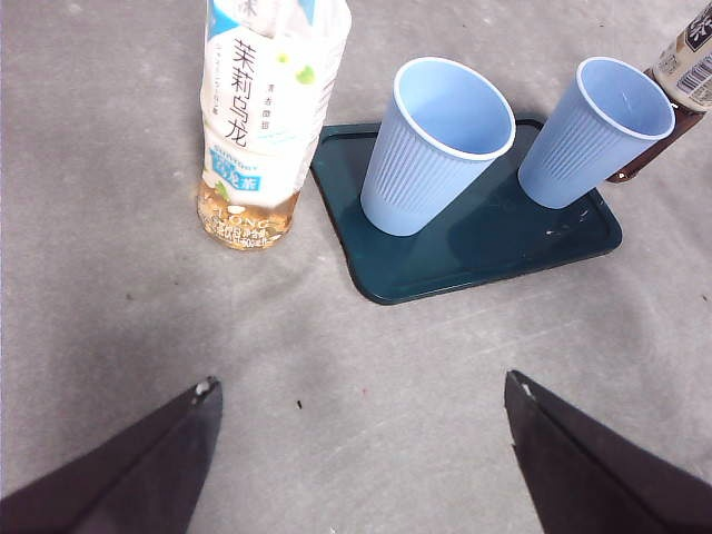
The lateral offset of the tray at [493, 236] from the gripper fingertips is 10.5 centimetres right.
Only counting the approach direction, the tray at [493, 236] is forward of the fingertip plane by 29.4 centimetres.
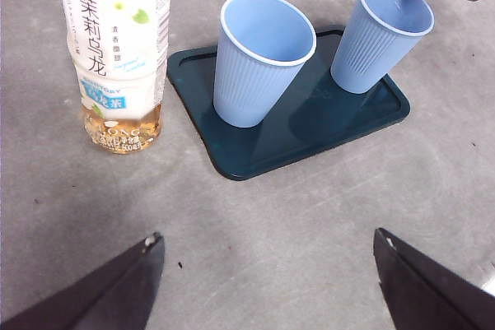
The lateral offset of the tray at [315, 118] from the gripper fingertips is 5.1 centimetres right.
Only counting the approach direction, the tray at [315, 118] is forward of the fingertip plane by 30.0 centimetres.
